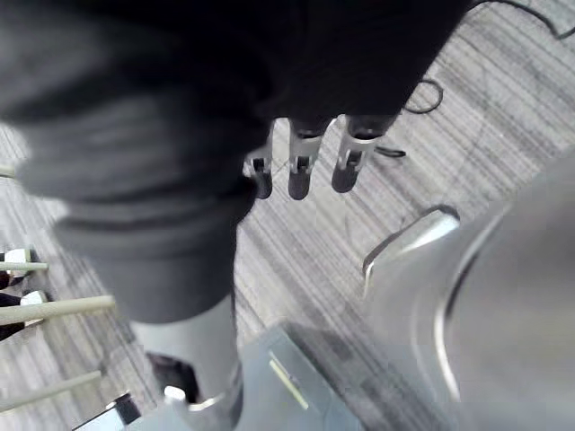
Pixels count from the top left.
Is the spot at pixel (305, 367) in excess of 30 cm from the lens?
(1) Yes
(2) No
1
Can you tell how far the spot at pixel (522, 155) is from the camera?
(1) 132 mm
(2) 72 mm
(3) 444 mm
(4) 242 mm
3
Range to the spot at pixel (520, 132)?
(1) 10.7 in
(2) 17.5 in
2
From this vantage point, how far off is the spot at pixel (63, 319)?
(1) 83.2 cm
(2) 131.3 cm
1
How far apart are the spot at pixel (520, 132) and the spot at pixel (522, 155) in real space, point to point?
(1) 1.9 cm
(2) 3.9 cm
2
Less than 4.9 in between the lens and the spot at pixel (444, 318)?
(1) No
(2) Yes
1
